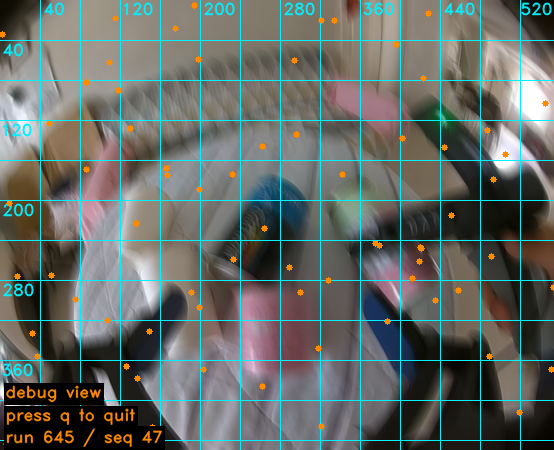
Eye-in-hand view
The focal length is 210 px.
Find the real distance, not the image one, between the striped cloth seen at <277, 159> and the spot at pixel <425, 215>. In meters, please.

It's about 0.272 metres.

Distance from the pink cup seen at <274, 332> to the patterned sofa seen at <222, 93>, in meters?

Estimated: 1.289 metres.

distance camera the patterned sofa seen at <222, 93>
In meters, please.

That's 1.049 metres.

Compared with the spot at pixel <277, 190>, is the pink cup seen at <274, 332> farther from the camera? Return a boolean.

False

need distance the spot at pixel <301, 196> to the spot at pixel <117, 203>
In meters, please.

Just about 0.327 metres.

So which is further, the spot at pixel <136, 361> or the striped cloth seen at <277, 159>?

The striped cloth seen at <277, 159> is deeper.

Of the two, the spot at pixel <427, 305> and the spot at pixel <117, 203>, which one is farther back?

the spot at pixel <117, 203>

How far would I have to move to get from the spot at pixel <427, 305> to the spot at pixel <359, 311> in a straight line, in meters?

About 0.086 metres.

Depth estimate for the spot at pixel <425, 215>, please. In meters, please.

0.107 metres from the camera.

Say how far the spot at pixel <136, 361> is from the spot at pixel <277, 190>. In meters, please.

0.189 metres or so.

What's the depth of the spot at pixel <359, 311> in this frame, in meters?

Its depth is about 0.188 metres.

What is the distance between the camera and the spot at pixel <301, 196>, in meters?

The depth is 0.224 metres.

